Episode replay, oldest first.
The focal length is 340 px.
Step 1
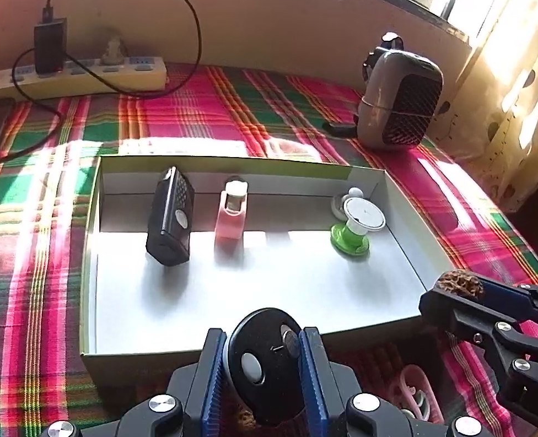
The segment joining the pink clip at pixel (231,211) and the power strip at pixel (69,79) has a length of 29 cm.
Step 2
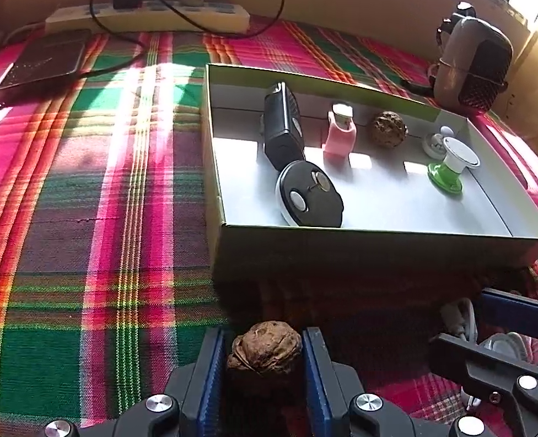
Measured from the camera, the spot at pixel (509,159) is 35 cm away.
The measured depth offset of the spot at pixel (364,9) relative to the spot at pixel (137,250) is 36 cm.
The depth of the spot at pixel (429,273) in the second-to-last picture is 25 cm.
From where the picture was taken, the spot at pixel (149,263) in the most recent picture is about 14 cm away.
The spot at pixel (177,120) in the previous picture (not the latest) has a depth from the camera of 35 cm.
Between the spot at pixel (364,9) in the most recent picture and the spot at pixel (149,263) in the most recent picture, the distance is 57 cm.
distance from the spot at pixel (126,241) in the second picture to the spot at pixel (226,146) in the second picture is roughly 9 cm
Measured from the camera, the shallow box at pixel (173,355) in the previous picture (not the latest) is 13 cm away.
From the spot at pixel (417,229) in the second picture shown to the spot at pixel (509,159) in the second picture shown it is 27 cm.
